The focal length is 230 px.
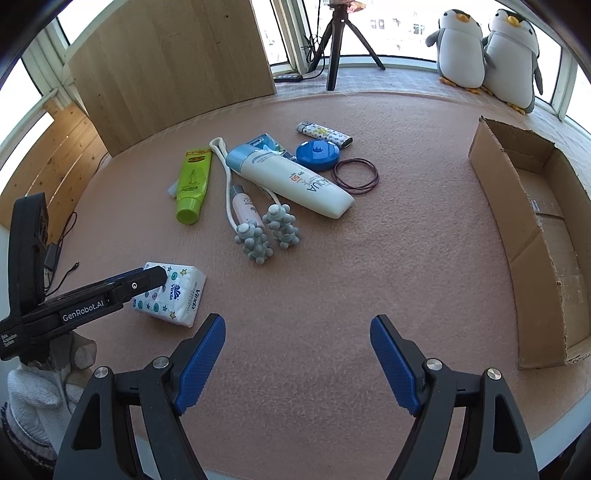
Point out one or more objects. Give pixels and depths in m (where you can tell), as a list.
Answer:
- round blue case [318, 155]: 0.234 m
- open brown cardboard box [491, 174]
- patterned lighter [324, 134]: 0.256 m

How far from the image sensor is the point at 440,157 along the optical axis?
219mm

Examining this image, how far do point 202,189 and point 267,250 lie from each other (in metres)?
0.135

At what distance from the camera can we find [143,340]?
7.66 inches

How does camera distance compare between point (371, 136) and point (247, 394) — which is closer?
point (247, 394)

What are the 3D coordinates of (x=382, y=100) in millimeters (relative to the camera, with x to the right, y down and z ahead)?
(142, -258, 294)

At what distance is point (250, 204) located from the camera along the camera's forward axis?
0.724 feet

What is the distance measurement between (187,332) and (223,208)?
0.141 metres

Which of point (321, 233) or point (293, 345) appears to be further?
point (321, 233)

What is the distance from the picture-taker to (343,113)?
0.291 m

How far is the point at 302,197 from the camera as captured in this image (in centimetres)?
19.8

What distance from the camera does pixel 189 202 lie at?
0.234m

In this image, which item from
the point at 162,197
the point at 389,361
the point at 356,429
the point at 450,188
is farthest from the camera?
the point at 162,197

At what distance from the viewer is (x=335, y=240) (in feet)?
0.655

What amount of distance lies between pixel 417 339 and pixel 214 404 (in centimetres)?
17.3

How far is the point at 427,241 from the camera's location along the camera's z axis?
0.589 ft

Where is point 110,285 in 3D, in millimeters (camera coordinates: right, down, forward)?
(-135, 21, 124)

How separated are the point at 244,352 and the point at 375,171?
8.62 inches
